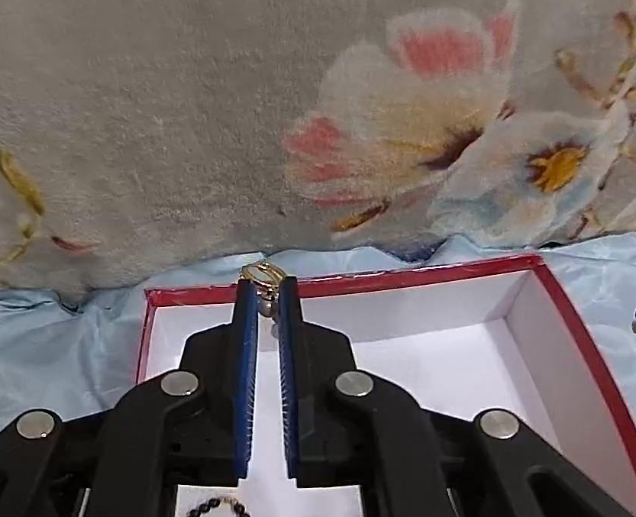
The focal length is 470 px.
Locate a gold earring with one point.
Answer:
(263,273)

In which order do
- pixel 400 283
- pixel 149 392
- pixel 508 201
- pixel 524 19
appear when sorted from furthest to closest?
pixel 508 201 → pixel 400 283 → pixel 524 19 → pixel 149 392

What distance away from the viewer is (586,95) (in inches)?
13.56

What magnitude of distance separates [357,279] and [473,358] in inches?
5.83

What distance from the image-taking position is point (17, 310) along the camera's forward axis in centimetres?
41.6

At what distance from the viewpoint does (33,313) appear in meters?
0.419

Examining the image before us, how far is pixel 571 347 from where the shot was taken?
0.343m

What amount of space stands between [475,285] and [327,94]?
0.679 ft

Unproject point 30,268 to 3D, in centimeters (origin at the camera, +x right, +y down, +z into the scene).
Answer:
(-28.2, 2.1, 40.6)

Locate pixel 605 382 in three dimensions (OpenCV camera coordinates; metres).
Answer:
(0.218, 0.104, 0.301)

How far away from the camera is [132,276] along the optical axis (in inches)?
16.96

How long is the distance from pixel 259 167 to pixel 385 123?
4.08 inches

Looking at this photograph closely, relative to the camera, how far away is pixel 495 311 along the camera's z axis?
432mm

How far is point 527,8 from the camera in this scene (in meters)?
0.276

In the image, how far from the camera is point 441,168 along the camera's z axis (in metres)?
0.389

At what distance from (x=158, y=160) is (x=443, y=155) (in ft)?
0.758

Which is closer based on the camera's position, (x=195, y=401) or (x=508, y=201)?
(x=195, y=401)

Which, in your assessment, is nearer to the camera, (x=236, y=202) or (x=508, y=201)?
(x=236, y=202)
